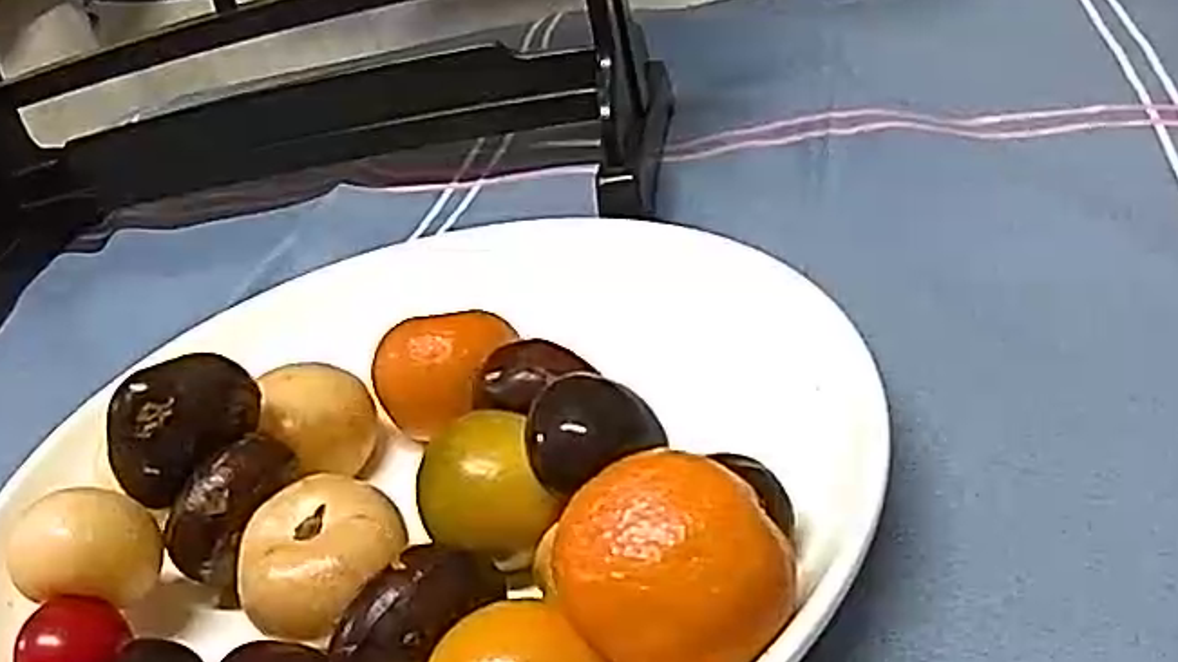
Q: If you cut the picture in two and binned the half with the dark fruit at (174,413), which half, left or right, did you bin?
Options: right | left
A: left
Q: To push the dark fruit at (174,413) away from the orange at (668,550), which side of the dark fruit at (174,413) does my hand go on, right or left, from the camera's view?
Options: right | left
A: right
